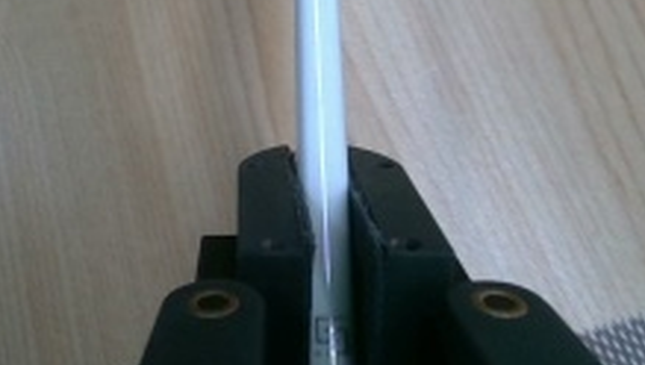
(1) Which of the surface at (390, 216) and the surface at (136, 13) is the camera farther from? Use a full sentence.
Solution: Measured from the camera, the farther of the surface at (390, 216) and the surface at (136, 13) is the surface at (136, 13).
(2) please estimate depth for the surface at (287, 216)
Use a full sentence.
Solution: The range from the camera to the surface at (287, 216) is 8.7 centimetres.
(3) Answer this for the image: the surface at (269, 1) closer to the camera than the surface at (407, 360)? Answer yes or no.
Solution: No.
